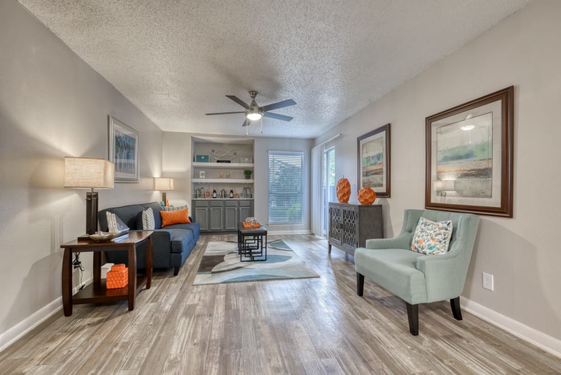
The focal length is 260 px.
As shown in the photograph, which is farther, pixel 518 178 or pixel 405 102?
pixel 405 102

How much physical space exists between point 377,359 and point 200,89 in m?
3.51

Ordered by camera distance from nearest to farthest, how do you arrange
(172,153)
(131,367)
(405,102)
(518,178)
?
1. (131,367)
2. (518,178)
3. (405,102)
4. (172,153)

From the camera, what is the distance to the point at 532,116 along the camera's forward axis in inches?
76.0

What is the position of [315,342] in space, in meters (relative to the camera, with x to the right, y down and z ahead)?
(0.25, 1.12, 1.89)

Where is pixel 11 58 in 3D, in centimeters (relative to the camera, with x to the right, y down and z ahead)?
(-196, -94, 189)

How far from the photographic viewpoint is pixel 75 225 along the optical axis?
2.68m

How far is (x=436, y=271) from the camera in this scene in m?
2.04

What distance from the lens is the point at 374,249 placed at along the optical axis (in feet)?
9.19

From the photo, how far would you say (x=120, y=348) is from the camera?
180cm

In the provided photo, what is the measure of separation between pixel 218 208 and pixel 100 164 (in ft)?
13.4

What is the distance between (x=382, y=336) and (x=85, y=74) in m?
3.84

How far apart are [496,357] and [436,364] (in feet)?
1.43

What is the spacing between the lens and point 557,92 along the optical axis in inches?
69.8

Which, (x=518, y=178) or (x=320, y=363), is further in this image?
(x=518, y=178)

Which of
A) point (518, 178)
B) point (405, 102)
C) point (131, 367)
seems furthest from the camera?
point (405, 102)

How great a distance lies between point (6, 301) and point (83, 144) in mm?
1628

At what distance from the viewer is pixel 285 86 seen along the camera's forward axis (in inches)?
135

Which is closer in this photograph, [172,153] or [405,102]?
[405,102]

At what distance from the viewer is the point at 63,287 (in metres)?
2.23

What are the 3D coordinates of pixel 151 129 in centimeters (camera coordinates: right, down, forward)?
(-258, -117, 522)

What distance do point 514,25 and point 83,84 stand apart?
404cm

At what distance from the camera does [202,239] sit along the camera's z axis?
5.88m
